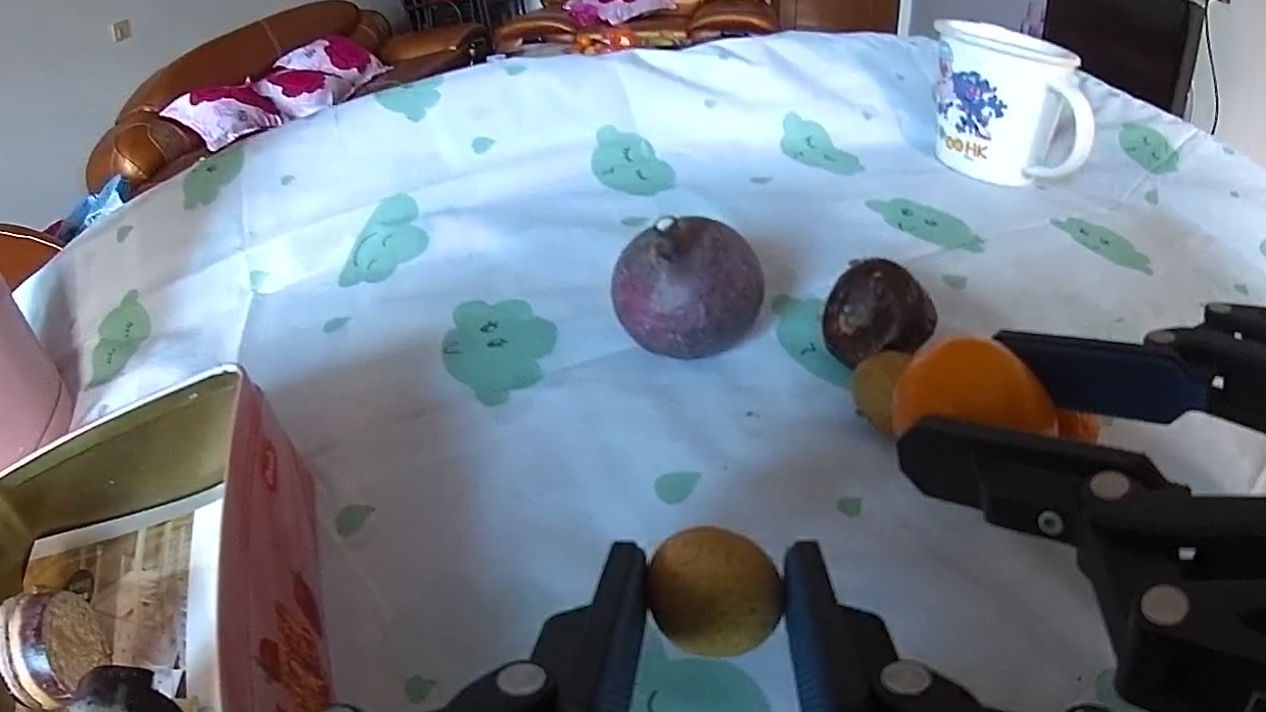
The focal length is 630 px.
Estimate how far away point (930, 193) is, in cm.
33.6
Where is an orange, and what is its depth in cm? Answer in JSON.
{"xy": [973, 380], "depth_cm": 12.6}
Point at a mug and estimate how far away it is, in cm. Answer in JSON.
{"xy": [1000, 89], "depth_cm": 31.6}
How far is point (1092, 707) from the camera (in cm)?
6.6
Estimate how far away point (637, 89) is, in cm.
35.2
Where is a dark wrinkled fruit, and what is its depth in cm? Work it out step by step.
Pixel: (876, 306)
Endpoints: (822, 325), (928, 294)
Apparent span = sqrt((928 - 822)**2 + (325 - 294)**2) = 110 px
True span ~ 3.9 cm
Depth = focal length * true span / apparent span = 630 * 3.9 / 110 = 22.3 cm
